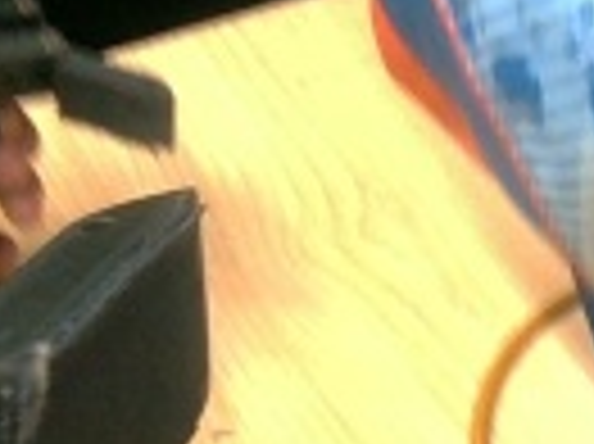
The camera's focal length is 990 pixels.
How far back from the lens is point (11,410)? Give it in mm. 69 mm.
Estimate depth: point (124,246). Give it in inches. 3.5 in.
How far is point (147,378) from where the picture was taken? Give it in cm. 8.8 cm.
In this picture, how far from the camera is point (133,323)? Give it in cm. 8.5 cm.
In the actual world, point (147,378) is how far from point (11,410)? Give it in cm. 2.0 cm.
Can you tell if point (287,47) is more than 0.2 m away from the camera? Yes.
